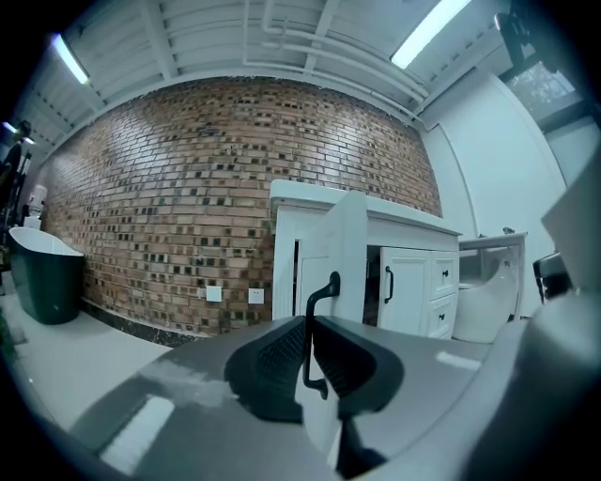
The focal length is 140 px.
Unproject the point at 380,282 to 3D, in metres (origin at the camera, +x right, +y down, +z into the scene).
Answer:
(0.250, 0.128, 0.416)

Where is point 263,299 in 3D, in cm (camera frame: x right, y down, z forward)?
(-22.4, 31.8, 75.0)

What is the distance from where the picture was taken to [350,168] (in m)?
0.975

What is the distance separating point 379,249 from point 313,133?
1020mm

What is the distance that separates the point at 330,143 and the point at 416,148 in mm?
1243

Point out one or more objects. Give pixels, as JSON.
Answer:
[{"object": "black door handle", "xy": [323, 290]}]

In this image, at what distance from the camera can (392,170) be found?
1084 millimetres

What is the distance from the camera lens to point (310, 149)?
0.921 meters

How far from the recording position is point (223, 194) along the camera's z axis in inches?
30.00

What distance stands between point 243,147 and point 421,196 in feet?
5.355

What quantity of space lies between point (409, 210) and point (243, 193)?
2.755 feet

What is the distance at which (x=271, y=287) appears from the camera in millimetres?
767

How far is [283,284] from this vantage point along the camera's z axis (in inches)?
13.68

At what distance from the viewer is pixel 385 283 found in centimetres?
41.2

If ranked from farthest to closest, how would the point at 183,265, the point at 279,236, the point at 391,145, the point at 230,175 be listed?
the point at 391,145 > the point at 230,175 > the point at 183,265 > the point at 279,236

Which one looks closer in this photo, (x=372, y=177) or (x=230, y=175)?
(x=230, y=175)

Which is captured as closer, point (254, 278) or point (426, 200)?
point (254, 278)

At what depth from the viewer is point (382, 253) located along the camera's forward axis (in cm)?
43.2
